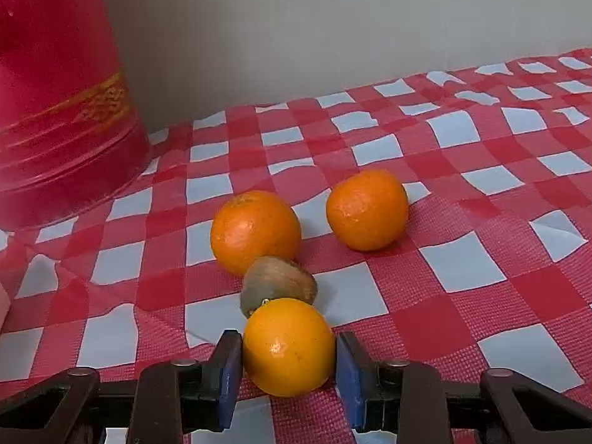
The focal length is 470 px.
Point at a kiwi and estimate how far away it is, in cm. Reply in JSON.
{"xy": [278, 284], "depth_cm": 17.4}
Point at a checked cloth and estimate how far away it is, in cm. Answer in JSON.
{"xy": [572, 273], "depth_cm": 18.1}
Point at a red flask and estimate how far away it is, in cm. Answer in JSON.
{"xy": [16, 16], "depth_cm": 23.0}
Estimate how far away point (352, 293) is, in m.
0.200
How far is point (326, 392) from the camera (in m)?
0.158
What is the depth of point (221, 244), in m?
0.207
